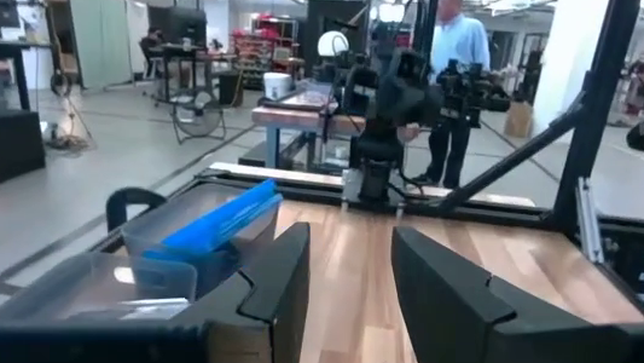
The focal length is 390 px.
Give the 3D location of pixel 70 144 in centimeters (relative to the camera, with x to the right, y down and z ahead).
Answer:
(-254.1, -37.3, 392.5)

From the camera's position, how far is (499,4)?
4659 millimetres

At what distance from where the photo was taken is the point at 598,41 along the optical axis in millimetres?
680

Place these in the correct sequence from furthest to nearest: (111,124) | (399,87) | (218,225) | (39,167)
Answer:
(111,124) > (39,167) > (399,87) > (218,225)

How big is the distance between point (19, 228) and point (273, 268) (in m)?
3.012

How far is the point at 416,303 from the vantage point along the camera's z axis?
86 mm

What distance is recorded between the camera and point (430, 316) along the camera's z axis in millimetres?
79

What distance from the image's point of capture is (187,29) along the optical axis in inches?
197.93

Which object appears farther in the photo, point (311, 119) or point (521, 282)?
point (311, 119)

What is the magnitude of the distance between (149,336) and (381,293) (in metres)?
0.523

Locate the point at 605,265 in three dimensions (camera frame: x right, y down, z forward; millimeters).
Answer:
(479, 142, 653)

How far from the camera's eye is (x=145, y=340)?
34mm

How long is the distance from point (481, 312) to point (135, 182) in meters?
3.540

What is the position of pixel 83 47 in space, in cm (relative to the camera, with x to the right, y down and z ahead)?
(-293.5, -164.6, 476.8)

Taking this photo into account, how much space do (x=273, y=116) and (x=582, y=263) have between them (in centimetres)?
180.2

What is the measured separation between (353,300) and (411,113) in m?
0.279

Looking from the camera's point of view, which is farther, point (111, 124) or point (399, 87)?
point (111, 124)

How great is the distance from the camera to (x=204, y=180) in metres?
0.874

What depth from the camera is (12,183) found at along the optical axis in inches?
121.13

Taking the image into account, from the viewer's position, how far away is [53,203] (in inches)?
109.08

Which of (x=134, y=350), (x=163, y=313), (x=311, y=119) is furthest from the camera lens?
(x=311, y=119)

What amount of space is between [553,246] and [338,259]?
412 mm

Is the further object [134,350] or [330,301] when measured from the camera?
[330,301]
